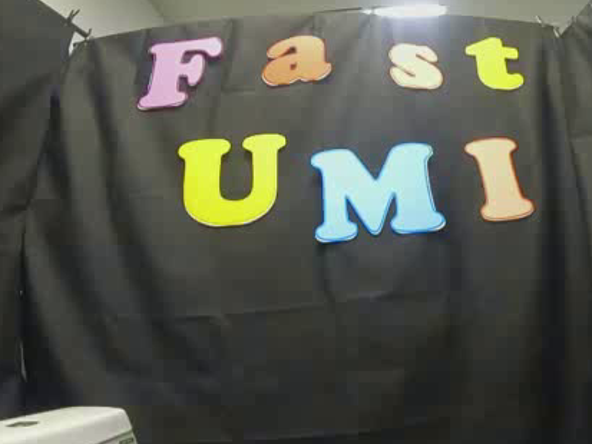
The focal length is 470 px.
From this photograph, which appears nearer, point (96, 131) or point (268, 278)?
point (268, 278)

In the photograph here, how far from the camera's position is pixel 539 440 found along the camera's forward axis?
105.4 centimetres

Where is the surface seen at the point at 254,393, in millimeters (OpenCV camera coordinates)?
(-128, 491, 1137)

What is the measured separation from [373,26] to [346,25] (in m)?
0.109

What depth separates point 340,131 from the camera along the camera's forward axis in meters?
1.483

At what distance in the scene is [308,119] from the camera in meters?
1.516

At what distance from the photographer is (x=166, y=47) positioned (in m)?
1.658

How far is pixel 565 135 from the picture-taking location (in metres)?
1.374

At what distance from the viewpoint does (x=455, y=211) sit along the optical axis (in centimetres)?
133.2

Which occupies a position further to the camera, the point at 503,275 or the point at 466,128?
the point at 466,128

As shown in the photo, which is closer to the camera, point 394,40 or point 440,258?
point 440,258

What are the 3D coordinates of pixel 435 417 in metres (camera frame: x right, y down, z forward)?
(0.344, 0.593, 1.099)

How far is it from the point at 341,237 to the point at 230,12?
9.196 ft

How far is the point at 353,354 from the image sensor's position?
3.852ft

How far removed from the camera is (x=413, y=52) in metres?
1.644

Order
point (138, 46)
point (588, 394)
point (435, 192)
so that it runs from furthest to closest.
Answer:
point (138, 46) → point (435, 192) → point (588, 394)

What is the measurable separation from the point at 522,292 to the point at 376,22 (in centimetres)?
132.4

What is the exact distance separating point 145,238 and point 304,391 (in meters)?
0.647

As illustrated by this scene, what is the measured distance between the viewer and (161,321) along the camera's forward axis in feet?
3.962

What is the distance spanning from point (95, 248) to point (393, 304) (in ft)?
2.827

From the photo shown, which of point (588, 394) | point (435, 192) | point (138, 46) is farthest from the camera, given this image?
point (138, 46)

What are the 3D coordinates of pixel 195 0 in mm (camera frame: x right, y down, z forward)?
(-900, -1918, 3192)

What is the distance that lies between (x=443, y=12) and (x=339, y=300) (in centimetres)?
159.1
